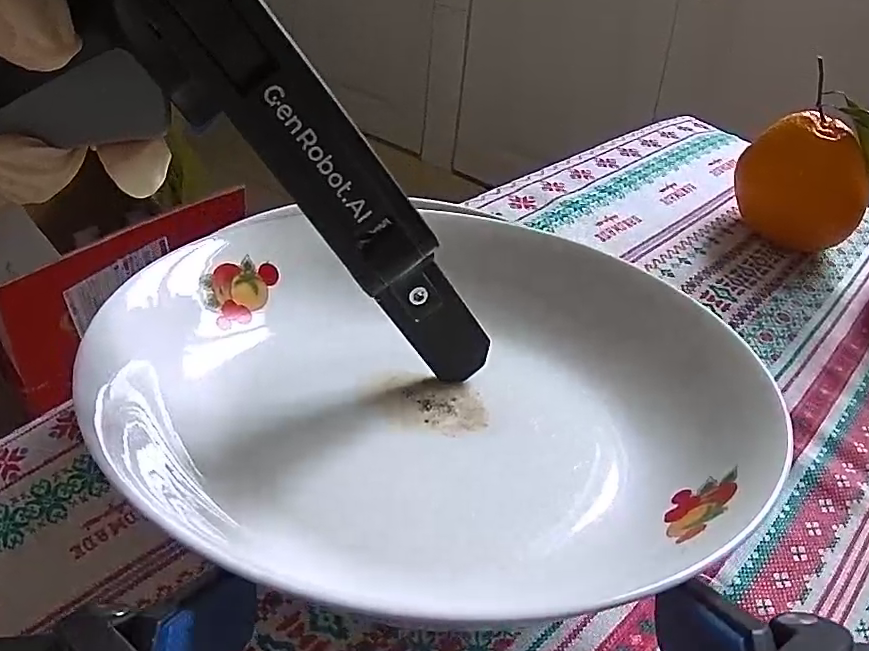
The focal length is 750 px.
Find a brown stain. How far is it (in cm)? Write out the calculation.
Location: (418, 402)
Edges: (370, 396), (487, 414)
Size in the image = √((487 − 370)² + (414 − 396)²) = 118 px
True size ≈ 3.0 cm
Distance = focal length × true size ÷ size in the image = 750 × 3.0 ÷ 118 = 19.1 cm
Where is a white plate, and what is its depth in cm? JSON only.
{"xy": [279, 429], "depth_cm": 17.2}
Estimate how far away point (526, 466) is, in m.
0.17
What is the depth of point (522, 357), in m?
0.21
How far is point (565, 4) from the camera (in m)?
1.06
